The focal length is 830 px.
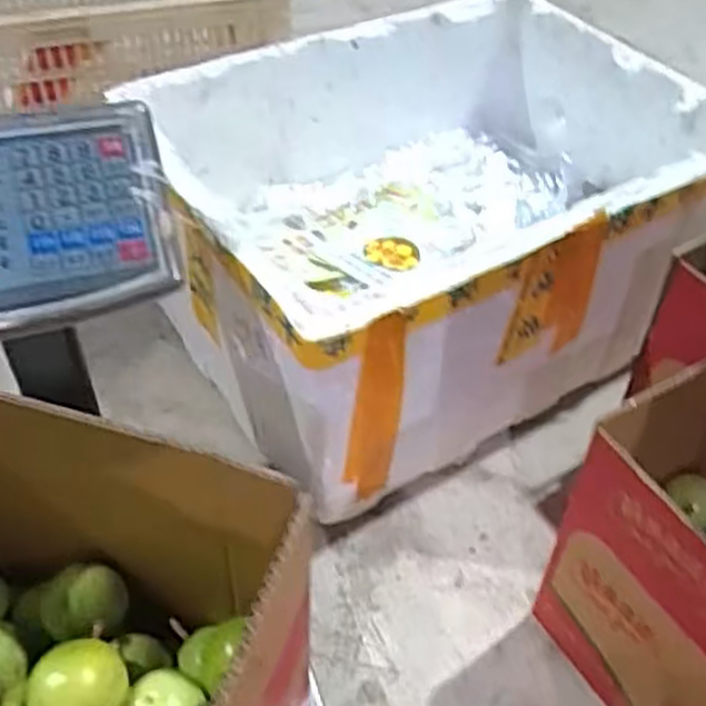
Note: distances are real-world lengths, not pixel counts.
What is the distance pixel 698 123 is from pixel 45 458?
77.6 cm

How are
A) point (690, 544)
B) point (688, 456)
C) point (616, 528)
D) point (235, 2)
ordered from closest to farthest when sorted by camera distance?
point (690, 544)
point (616, 528)
point (688, 456)
point (235, 2)

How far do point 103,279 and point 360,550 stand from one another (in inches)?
14.99

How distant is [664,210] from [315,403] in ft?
1.322

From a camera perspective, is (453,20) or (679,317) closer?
(679,317)

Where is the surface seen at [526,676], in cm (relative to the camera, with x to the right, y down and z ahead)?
(15.9, 29.5, 76.6)

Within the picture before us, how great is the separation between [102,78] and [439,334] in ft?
2.034

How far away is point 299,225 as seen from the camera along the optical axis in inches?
41.11

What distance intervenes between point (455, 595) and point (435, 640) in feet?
0.170

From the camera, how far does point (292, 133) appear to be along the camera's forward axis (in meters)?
1.040

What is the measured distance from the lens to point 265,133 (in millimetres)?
1023

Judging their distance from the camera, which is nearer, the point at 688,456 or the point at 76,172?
the point at 76,172

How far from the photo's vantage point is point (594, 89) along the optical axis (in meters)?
1.035

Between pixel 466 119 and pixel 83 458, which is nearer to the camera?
pixel 83 458

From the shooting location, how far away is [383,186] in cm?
113.7

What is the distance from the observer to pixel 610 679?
2.395 feet

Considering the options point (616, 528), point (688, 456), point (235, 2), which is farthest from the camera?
point (235, 2)

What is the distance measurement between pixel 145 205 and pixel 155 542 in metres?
0.267

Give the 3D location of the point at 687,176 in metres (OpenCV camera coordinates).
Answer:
(0.336, -0.177, 0.809)

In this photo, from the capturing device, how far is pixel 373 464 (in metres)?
0.816

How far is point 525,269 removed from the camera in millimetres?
735

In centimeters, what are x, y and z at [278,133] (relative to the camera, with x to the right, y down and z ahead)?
(-9.2, -27.2, 103.3)

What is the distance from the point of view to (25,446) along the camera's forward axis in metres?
0.526
